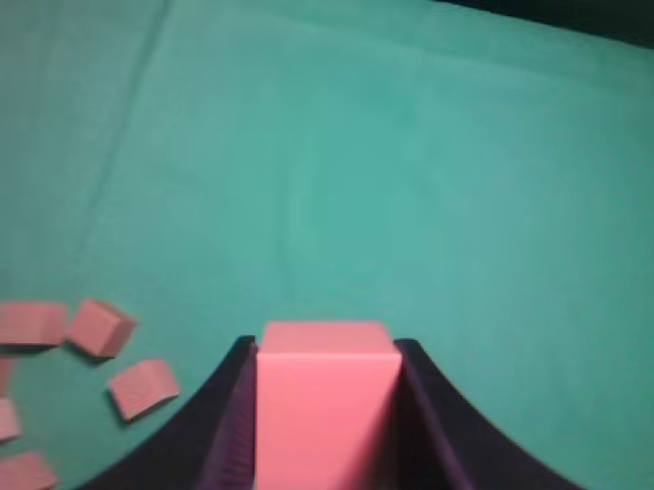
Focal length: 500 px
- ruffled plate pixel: Not in this picture.
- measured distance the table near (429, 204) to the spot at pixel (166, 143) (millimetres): 219
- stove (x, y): No stove visible.
